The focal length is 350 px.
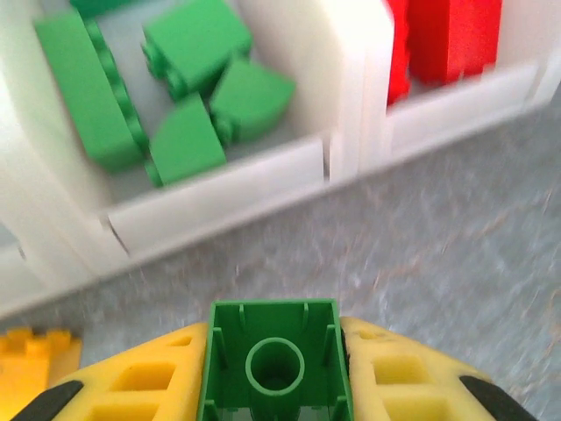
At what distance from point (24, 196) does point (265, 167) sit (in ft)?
0.268

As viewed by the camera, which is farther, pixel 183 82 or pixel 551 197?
pixel 551 197

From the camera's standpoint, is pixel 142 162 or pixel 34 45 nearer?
pixel 34 45

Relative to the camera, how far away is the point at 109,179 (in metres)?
0.166

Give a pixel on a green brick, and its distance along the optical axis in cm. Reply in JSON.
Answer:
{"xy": [273, 363], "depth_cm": 8.5}

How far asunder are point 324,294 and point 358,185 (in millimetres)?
63

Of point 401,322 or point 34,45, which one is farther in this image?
point 401,322

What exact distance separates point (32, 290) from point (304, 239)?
12.1 centimetres

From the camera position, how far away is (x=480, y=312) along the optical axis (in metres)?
0.194

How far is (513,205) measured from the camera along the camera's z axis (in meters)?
0.207

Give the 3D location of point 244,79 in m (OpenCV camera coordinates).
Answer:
(-0.014, -0.059, 0.154)

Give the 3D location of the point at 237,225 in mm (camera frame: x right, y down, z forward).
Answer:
(-20, 7, 179)

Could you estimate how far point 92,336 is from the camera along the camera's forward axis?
0.529 feet

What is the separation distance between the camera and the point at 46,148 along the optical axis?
0.106 meters

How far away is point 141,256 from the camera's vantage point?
13.9cm

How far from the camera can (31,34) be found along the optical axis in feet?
0.434

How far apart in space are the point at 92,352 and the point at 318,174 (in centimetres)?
13.3

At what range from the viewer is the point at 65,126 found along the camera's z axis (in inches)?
5.21
